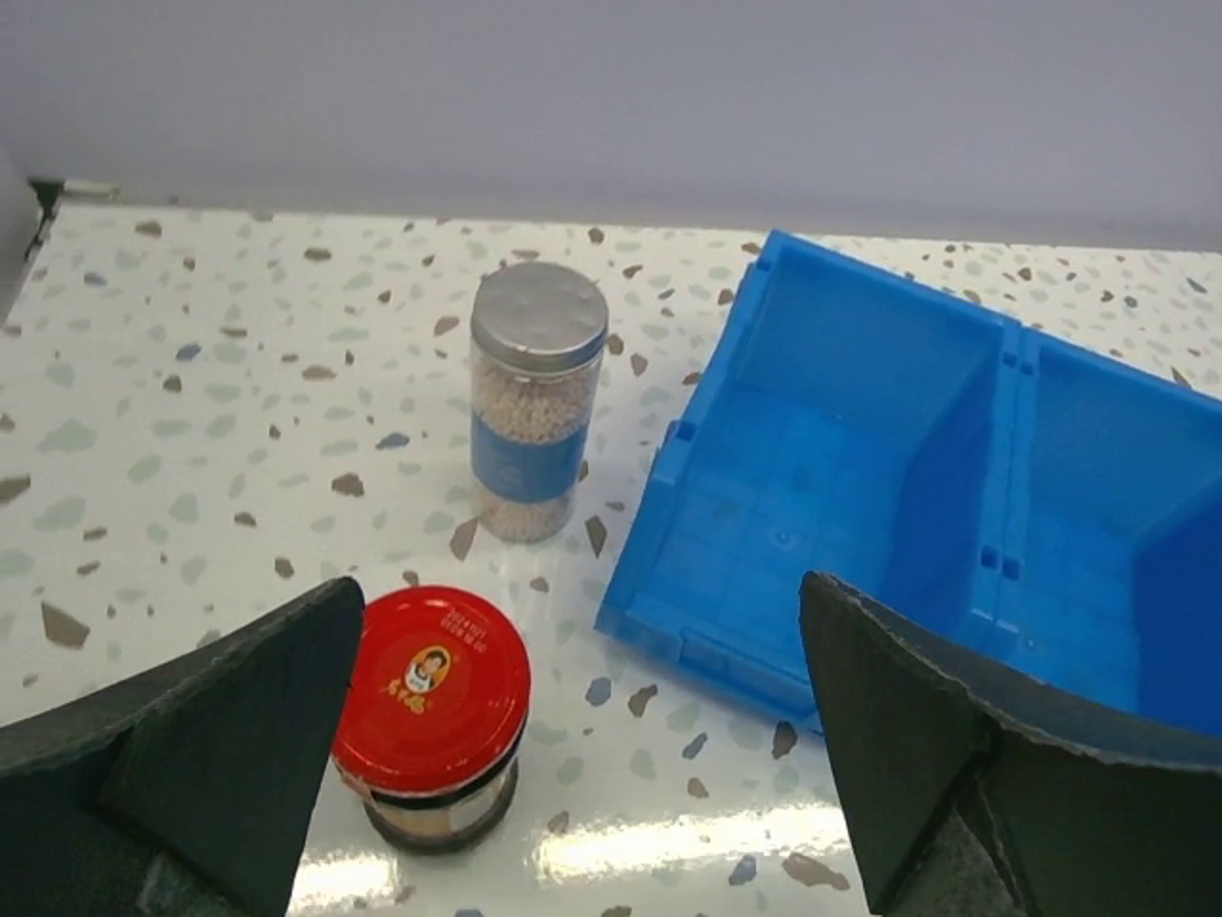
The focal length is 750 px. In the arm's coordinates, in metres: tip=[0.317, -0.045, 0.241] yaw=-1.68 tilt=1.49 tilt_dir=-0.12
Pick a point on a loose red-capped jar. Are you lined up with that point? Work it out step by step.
Loose red-capped jar: pixel (434, 698)
Spot straight below the gripper: (530, 829)
Error right in the image ≈ -0.035 m
Error up in the image ≈ 0.010 m
Image right, in the arm's axes = (cos(yaw), sin(yaw)) = (cos(-1.68), sin(-1.68)) = (-0.109, -0.994)
Image up, in the arm's axes = (-sin(yaw), cos(yaw)) = (0.994, -0.109)
Move = error right · image right + error up · image up = -0.035 · (-0.109, -0.994) + 0.010 · (0.994, -0.109) = (0.014, 0.034) m
New position = tip + move = (0.317, -0.045) + (0.014, 0.034) = (0.331, -0.011) m
Distance to move = √(0.014² + 0.034²) = 0.037 m
Lined up (within 0.02 m)? 0.037 ≥ 0.02, so no
